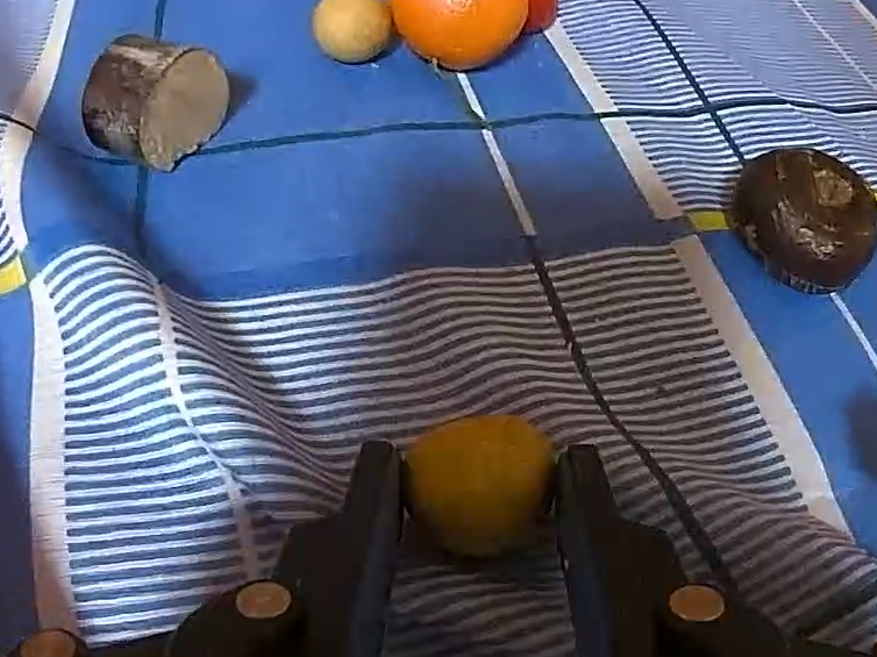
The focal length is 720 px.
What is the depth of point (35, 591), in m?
0.10
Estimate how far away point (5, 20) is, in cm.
20.3
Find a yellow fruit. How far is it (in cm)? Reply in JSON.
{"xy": [482, 479], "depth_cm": 11.3}
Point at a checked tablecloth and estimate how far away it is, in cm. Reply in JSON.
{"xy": [272, 212], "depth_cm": 16.9}
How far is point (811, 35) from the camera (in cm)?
26.6
